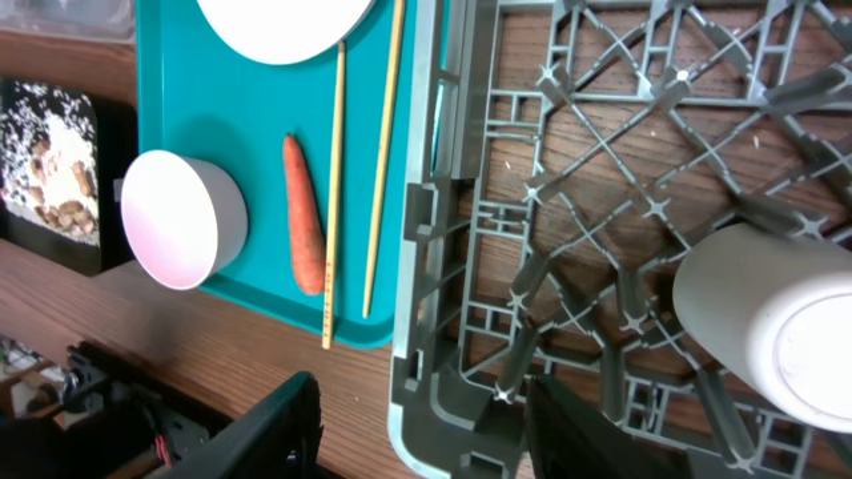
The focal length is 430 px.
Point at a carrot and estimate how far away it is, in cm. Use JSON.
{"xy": [306, 233], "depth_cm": 34.1}
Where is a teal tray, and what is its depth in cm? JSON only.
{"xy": [222, 104], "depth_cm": 37.8}
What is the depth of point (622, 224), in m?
0.268
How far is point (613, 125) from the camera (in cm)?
25.7
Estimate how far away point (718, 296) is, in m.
0.182
